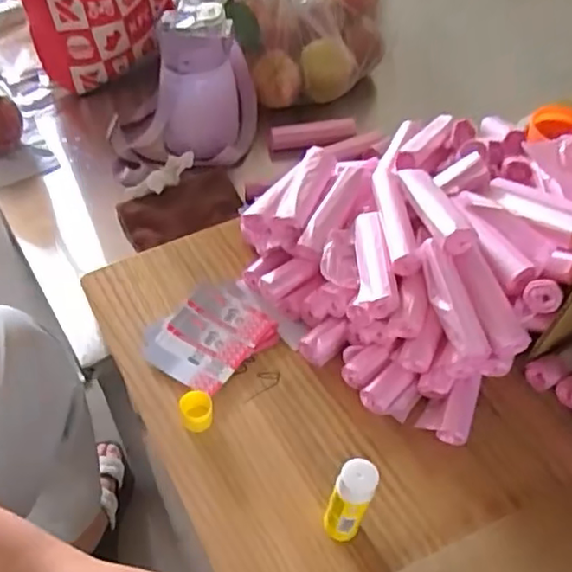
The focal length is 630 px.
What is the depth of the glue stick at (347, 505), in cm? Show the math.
Edge pixels: (366, 459), (333, 541)
Actual span ≈ 6.9 cm
Span in the image = √((366 − 333)² + (541 − 459)²) = 88 px
Depth = focal length × actual span / span in the image = 630 × 6.9 / 88 = 49.4 cm
